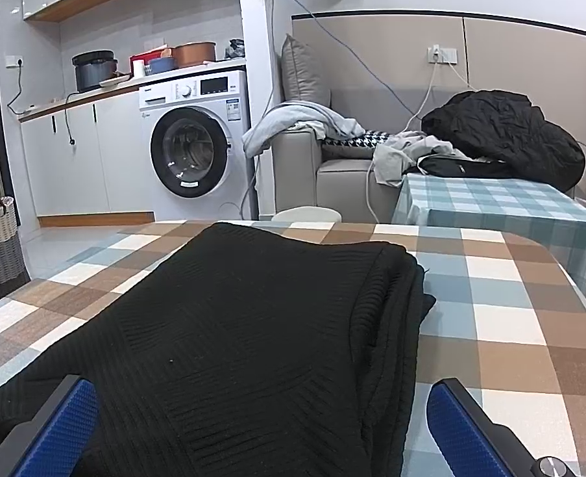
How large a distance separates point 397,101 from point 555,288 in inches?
86.42

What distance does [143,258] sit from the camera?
546 millimetres

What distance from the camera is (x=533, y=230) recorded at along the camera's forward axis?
982mm

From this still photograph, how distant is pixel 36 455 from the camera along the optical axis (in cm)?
6.2

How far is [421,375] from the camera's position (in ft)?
0.91

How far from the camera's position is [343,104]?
7.955 feet

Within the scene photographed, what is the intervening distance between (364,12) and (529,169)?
1517mm

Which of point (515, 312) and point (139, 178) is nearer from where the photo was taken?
point (515, 312)

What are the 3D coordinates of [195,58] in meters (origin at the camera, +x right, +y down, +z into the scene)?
(-0.582, -1.133, 2.237)

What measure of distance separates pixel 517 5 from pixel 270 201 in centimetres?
213.4

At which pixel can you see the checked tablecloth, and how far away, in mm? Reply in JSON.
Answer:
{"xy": [537, 344], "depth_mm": 294}

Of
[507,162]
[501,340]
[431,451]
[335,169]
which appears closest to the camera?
[431,451]

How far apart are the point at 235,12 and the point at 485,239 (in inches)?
99.54

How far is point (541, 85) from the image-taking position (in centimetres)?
210.8

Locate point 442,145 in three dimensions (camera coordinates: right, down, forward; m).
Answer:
(0.639, -0.397, 1.569)

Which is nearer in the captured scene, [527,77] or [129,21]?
[527,77]

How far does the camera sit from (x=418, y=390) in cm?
25.9

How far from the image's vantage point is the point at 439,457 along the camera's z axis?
199mm
